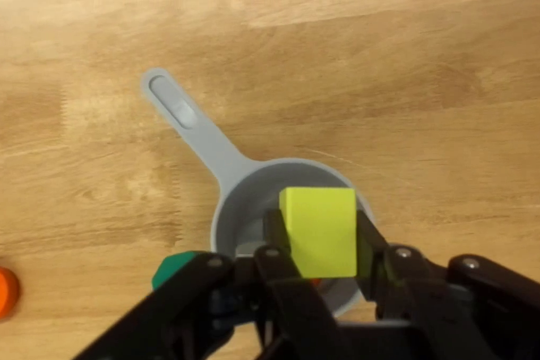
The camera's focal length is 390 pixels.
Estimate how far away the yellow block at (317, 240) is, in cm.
15.2
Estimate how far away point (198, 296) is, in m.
0.104
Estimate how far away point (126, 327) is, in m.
0.092
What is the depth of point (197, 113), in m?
0.219
